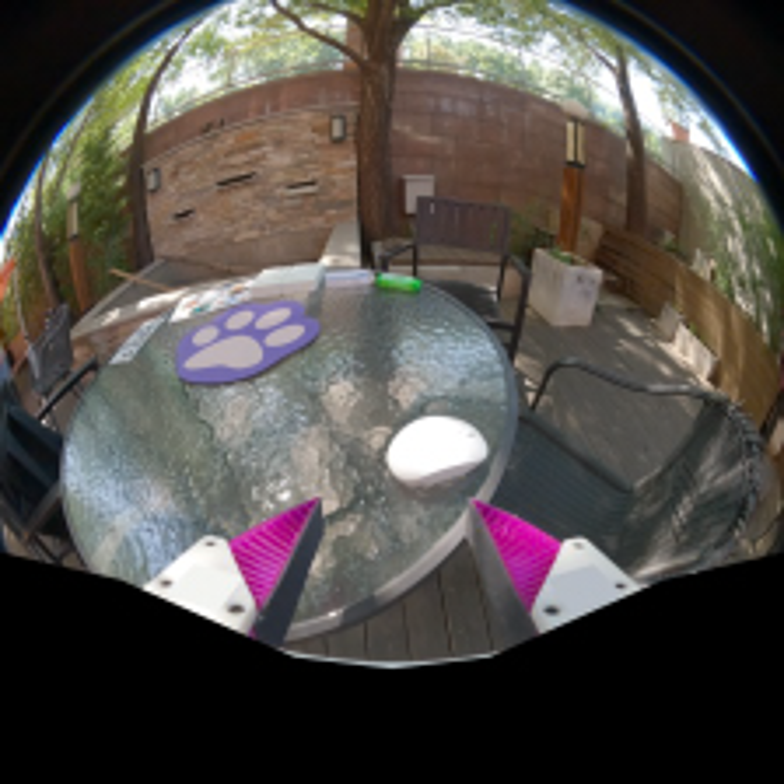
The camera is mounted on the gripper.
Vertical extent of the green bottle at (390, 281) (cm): 2.5
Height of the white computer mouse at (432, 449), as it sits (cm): 3.3
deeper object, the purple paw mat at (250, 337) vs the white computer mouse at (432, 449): purple paw mat
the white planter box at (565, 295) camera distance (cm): 192.9
